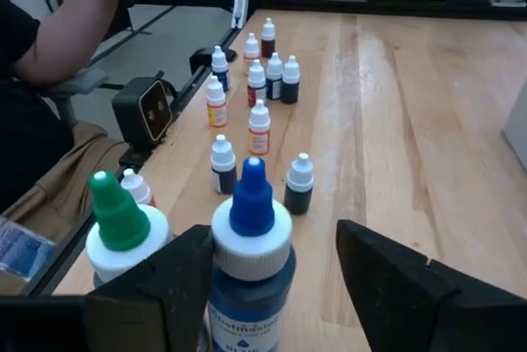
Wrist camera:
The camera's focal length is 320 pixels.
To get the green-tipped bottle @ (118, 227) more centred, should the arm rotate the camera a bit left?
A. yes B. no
A

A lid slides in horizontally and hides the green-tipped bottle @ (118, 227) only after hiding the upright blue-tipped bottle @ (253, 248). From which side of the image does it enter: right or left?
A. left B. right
B

